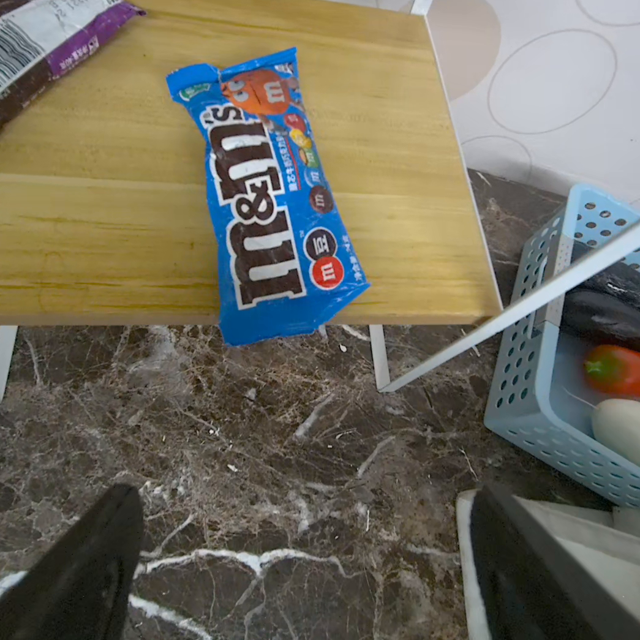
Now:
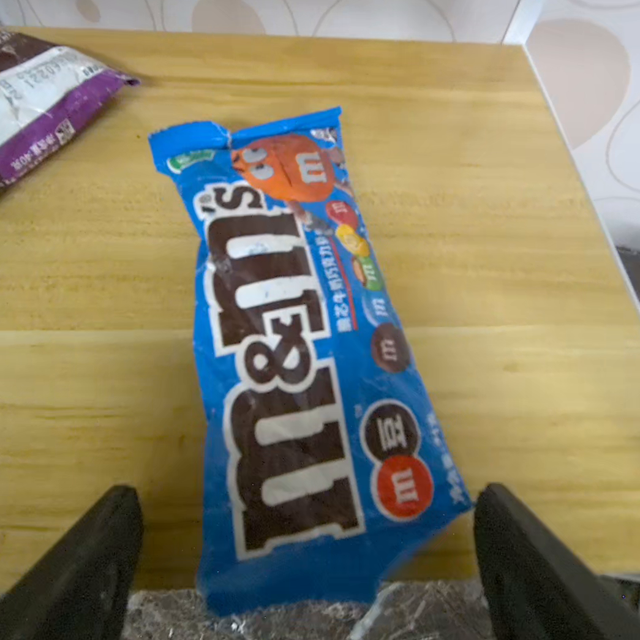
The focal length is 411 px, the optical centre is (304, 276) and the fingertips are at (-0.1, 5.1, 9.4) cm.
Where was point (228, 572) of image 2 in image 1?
[234, 315]
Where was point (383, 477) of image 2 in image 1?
[316, 267]
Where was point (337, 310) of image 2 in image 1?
[289, 178]
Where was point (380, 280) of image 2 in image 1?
[317, 162]
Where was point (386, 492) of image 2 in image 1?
[318, 275]
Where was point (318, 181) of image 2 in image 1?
[278, 101]
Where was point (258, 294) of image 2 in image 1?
[241, 171]
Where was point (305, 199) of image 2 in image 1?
[270, 113]
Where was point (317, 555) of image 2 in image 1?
[280, 306]
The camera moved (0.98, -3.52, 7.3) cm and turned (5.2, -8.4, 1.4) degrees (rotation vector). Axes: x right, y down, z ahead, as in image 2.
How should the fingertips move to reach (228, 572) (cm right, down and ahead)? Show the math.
Match in image 1: (234, 315)
Lens distortion: small
Without the rotation = (234, 315) rotated by (-5.2, 8.4, -1.4) degrees = (296, 353)
Shift in y = 353 − 572 = -219 px
Pixels from centre = 353 − 276 = 77 px
Depth = (focal length × move down − pixels from centre × move ahead) / shift = (411 × (-3.52) − 77 × 7.3) / (-219) = (-1446.72 − 562.1) / (-219) = -2008.82 / (-219) = 9.2 cm
Right of the camera ≈ -1.7 cm
Down from the camera ≈ 6.2 cm
Offset = (right, down, depth) − fingertips = (-1.7, 6.2, 9.2) − (-0.1, 5.1, 9.4) = (-1.6, 1.1, -0.2) cm
Would the fingertips close on that exact spot? yes
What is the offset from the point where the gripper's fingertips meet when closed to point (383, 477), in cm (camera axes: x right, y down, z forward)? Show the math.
Match in image 1: (316, 267)
Lens distortion: small
Without the rotation = (316, 267) rotated by (-5.2, 8.4, -1.4) degrees = (377, 304)
Shift in y = 304 − 477 = -173 px
Pixels from centre = 304 − 276 = 28 px
Depth = (focal length × move down − pixels from centre × move ahead) / shift = (411 × (-3.52) − 28 × 7.3) / (-173) = (-1446.72 − 204.4) / (-173) = -1651.12 / (-173) = 9.5 cm
Right of the camera ≈ 1.8 cm
Down from the camera ≈ 4.4 cm
Offset = (right, down, depth) − fingertips = (1.8, 4.4, 9.5) − (-0.1, 5.1, 9.4) = (1.9, -0.7, 0.1) cm
Would the fingertips close on that exact spot? yes
